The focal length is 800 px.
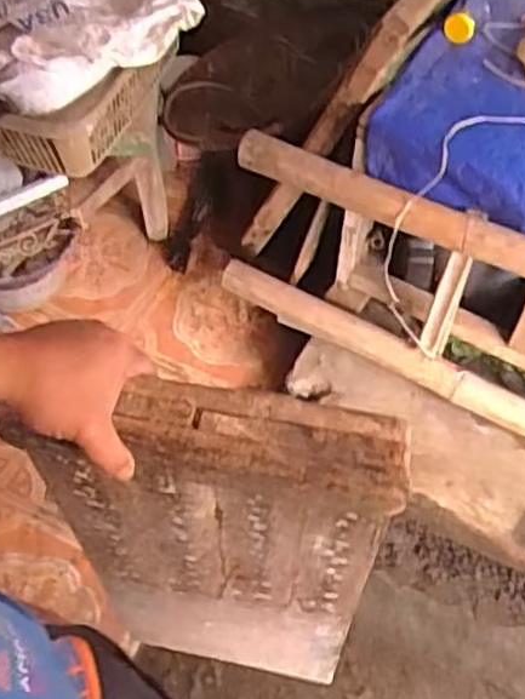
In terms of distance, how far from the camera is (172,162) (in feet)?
6.80

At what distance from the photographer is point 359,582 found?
0.81 m

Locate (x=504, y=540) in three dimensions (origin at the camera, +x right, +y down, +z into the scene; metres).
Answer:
(0.440, 0.347, 1.450)

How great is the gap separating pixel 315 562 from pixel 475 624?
79.8cm

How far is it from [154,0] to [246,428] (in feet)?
3.44

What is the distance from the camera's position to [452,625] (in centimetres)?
145.1

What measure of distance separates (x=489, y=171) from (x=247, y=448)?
0.93 m

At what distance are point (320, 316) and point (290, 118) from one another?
0.45 metres

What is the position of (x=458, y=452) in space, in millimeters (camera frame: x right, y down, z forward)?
(387, 202, 1571)

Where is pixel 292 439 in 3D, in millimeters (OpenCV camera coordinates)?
(21, 63, 563)

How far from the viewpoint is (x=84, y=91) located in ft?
4.56

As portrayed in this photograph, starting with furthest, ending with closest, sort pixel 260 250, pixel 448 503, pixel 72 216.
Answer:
pixel 260 250
pixel 72 216
pixel 448 503

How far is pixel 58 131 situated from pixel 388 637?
1084mm

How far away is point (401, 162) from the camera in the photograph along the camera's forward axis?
142.0 cm

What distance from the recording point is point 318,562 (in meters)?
0.78

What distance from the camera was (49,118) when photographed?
1427 millimetres

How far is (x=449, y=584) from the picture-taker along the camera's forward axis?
1.47 m

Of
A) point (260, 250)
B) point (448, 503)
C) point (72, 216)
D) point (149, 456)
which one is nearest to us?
point (149, 456)

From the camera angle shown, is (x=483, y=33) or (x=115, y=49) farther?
(x=483, y=33)

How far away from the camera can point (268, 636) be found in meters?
1.06

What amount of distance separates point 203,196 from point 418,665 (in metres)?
1.24

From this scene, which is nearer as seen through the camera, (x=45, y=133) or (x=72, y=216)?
(x=45, y=133)

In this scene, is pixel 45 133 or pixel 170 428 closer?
pixel 170 428
